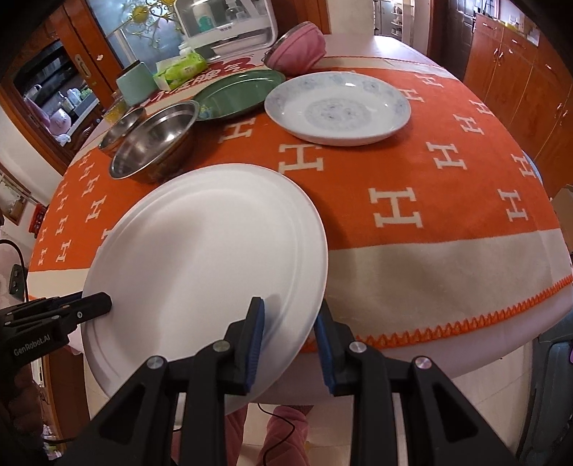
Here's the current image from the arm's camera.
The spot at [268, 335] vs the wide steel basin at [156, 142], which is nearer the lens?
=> The spot at [268, 335] is closest.
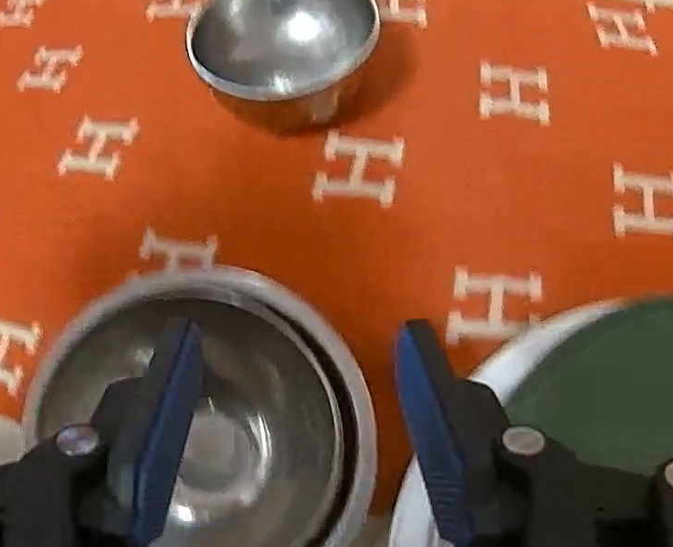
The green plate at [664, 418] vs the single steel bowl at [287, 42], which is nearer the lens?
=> The green plate is closest.
